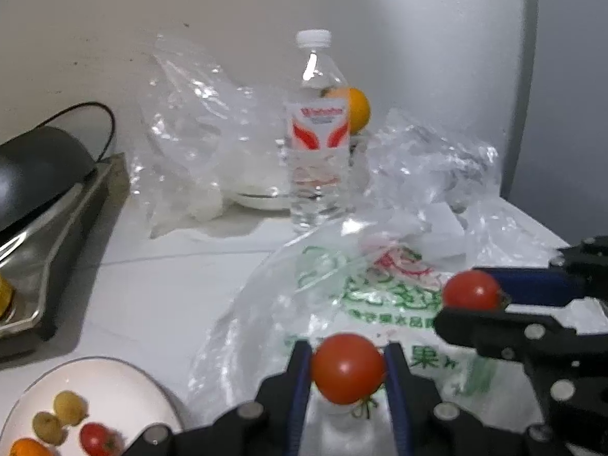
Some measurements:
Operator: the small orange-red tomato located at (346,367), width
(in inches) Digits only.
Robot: 1
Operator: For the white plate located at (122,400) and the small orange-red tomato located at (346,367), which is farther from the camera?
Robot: white plate
